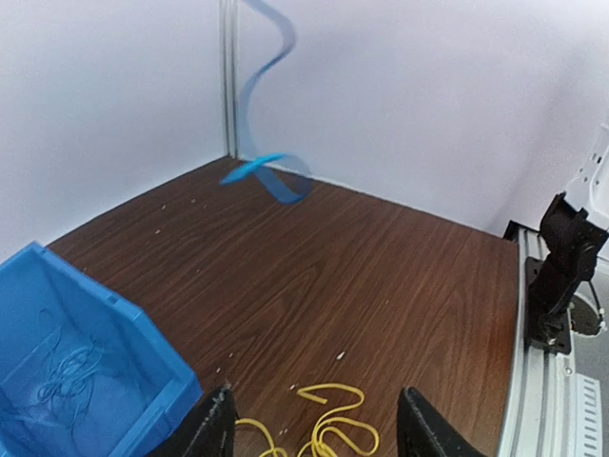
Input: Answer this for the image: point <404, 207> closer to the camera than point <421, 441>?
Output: no
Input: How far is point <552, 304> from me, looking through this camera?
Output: 13 in
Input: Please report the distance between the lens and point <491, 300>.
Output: 15 in
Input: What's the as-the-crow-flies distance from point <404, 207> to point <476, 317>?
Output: 11 in
